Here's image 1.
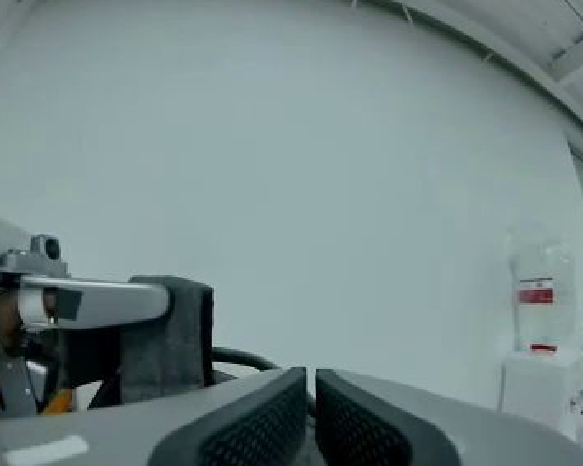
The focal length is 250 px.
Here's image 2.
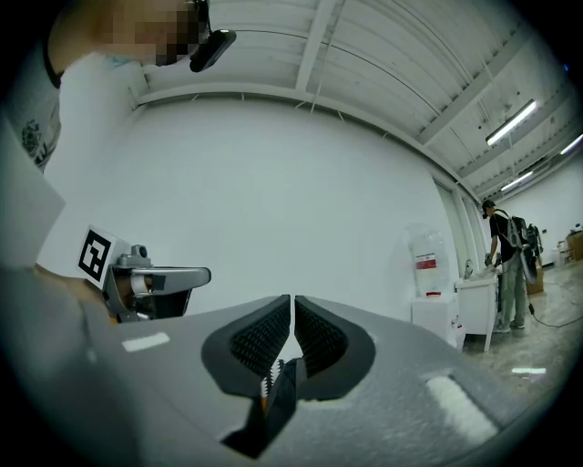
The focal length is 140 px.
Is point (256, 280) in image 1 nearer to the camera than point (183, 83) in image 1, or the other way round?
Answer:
Point (256, 280) in image 1.
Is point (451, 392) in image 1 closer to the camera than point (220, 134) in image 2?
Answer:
Yes.
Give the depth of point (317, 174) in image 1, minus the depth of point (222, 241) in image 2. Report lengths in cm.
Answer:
16.9 cm.
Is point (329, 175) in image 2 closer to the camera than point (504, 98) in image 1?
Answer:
Yes.
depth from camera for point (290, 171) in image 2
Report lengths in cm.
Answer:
88.4 cm.
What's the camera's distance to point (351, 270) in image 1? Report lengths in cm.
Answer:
76.5 cm.
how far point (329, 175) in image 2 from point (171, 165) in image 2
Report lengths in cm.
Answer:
114.8 cm.
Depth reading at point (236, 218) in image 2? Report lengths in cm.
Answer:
71.5 cm.
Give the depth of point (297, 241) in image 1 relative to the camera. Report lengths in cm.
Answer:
76.4 cm.
